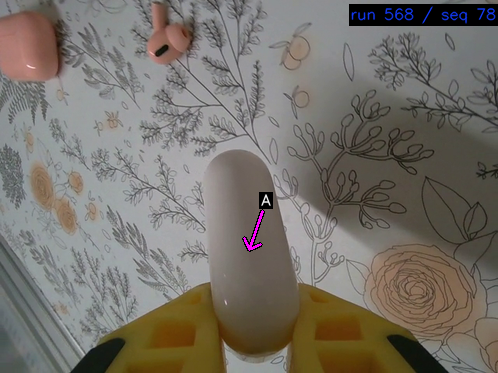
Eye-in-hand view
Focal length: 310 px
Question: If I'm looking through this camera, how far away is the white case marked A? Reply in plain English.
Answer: Along the camera's viewing axis, the white case marked A is 7.6 centimeters out.

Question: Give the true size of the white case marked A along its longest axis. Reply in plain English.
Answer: Taking its longest dimension, the white case marked A measures about 5.5 centimeters.

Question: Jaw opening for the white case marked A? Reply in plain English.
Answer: Edge to edge, the white case marked A spans 2.1 centimeters.

